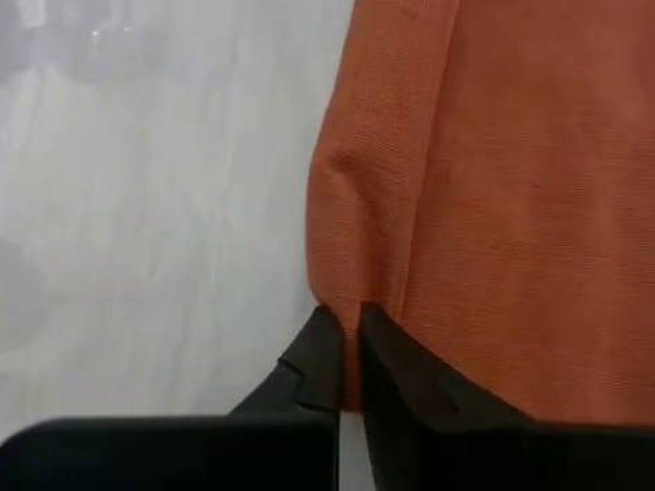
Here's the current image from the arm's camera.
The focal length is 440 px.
Would you say the spot at (26, 207) lies more than 30 cm from where the camera is?
A. Yes
B. No
-> B
Would you say the spot at (624, 402) lies more than 26 cm from where the camera is?
A. No
B. Yes
-> A
Would you say the spot at (629, 244) lies more than 20 cm from where the camera is?
A. No
B. Yes
-> A
Would you say the spot at (399, 404) lies more than 10 cm from where the camera is?
A. No
B. Yes
-> A
Would you say the spot at (646, 173) lies more than 20 cm from where the camera is?
A. No
B. Yes
-> A
Would you say the spot at (179, 131) lies more than 8.9 cm from where the camera is?
A. Yes
B. No
-> A
